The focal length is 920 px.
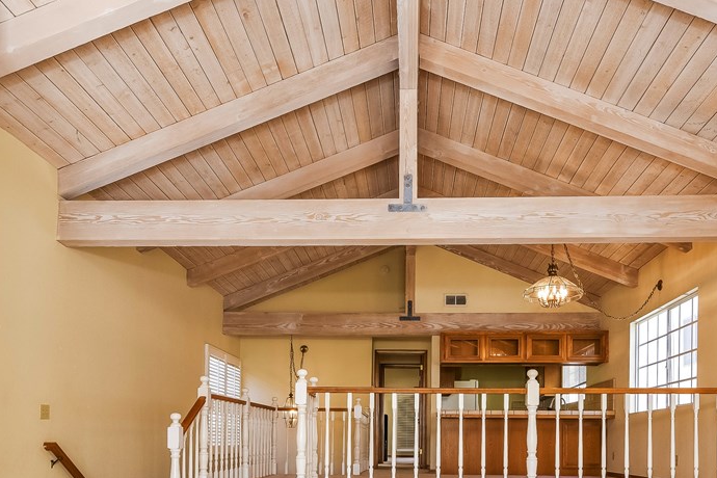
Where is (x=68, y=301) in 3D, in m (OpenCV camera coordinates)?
(-2.22, 0.48, 7.14)

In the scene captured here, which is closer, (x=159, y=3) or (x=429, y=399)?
(x=159, y=3)

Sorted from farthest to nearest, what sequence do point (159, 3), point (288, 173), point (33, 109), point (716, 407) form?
point (288, 173)
point (716, 407)
point (33, 109)
point (159, 3)

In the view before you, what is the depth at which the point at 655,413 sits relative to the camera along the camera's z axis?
895 cm

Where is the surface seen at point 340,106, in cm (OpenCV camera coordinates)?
(-15, -107, 743)

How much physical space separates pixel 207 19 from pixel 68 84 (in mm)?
957

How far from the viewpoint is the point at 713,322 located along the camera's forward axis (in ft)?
24.6

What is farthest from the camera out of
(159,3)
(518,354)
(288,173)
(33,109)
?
(518,354)

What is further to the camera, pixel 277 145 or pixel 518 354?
pixel 518 354

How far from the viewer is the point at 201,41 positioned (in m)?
5.79

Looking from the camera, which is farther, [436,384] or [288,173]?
[436,384]

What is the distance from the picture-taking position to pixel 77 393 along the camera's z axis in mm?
7325

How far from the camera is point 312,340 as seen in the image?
1302cm

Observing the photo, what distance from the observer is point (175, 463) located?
654 centimetres

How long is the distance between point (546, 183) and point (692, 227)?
1900 mm

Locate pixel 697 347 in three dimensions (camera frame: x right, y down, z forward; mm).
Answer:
(2951, 945, 7920)

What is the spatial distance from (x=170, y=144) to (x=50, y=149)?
0.81m

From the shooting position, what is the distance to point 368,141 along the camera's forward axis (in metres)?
8.25

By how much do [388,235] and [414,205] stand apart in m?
0.29

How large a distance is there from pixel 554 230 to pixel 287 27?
2370mm

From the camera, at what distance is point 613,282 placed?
35.4 feet

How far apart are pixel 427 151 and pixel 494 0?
2934mm

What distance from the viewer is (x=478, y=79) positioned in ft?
21.2
